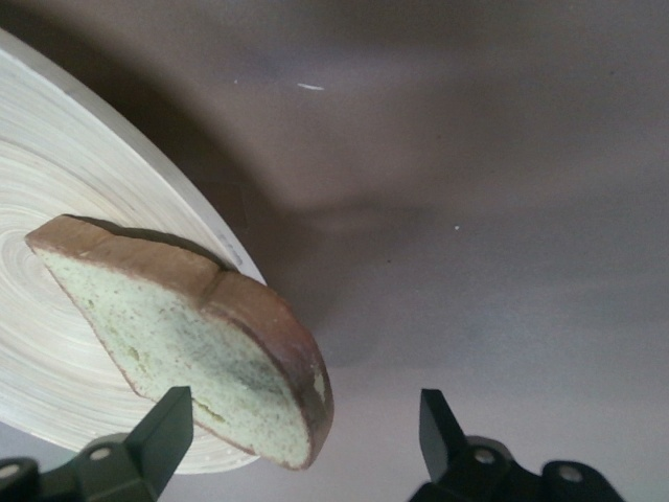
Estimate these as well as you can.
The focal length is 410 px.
How far into the scene is the spot at pixel (40, 68), counting from the camera? 4.8 inches
Compute the depth of the plate at (63, 210) in camera coordinates. 7.5 inches
What's the distance from my viewpoint to the spot at pixel (308, 434)? 6.1 inches
Depth reading at the spot at pixel (582, 143)? 5.3 inches
Where along the depth axis is the spot at pixel (125, 254), counting from the camera? 6.2 inches
The spot at pixel (422, 160) is how far from the plate at (63, 210)? 6.6 inches
How far does the spot at pixel (40, 68) sit from the spot at pixel (125, 254)? 2.6 inches
Looking at this photo, what's the depth of the spot at pixel (422, 160)? 5.9 inches
